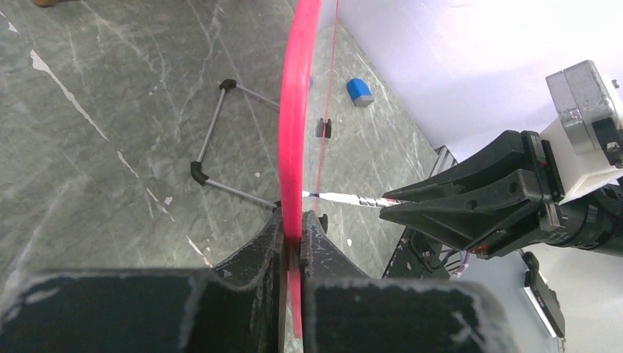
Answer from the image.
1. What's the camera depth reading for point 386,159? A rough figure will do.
594 mm
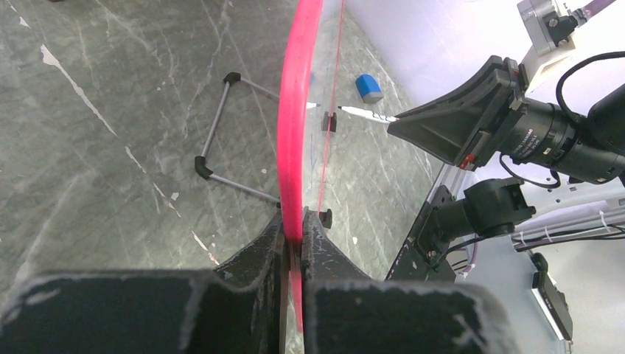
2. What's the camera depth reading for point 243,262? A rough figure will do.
86 mm
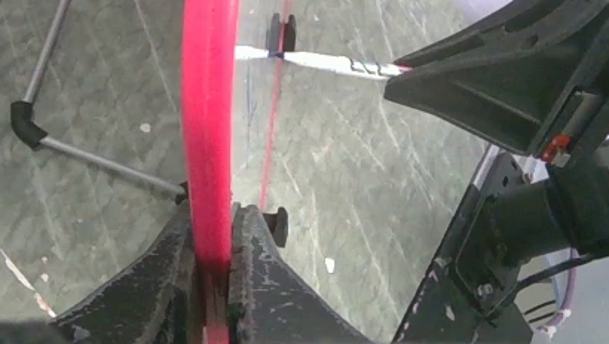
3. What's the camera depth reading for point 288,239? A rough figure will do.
427 mm
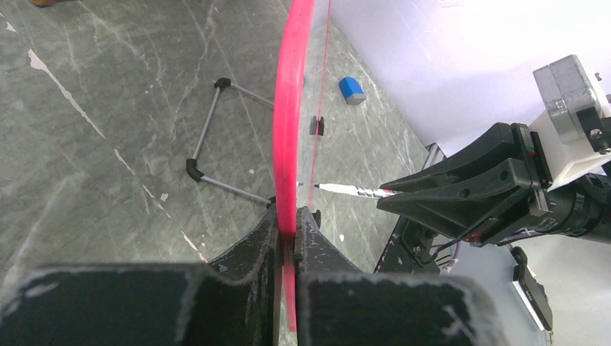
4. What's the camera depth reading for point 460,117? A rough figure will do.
744 mm
